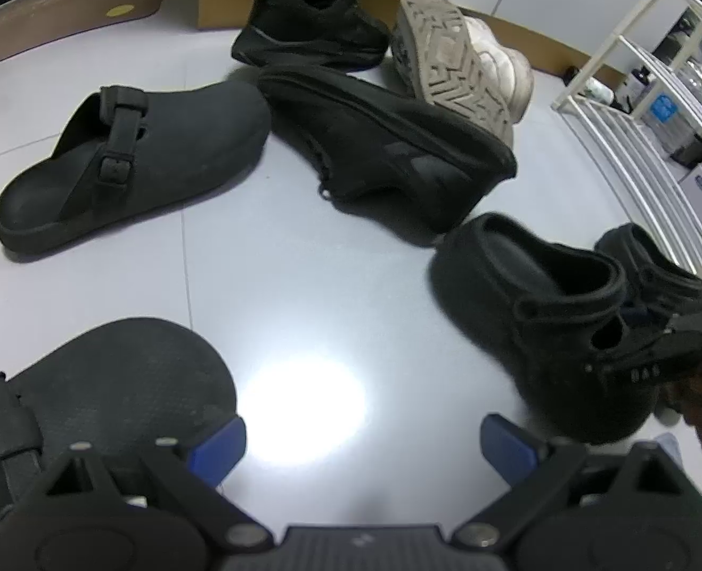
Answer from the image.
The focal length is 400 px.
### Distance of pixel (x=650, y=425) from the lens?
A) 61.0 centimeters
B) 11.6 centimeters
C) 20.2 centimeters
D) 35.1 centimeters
D

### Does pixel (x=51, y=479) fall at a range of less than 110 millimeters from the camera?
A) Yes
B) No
A

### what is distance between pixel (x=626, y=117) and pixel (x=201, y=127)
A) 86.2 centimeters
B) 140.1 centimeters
A

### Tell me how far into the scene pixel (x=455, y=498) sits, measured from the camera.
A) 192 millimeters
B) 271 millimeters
B

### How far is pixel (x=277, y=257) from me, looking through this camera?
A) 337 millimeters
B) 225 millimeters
A

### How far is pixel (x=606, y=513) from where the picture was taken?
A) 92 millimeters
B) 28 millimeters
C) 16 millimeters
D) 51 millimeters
D

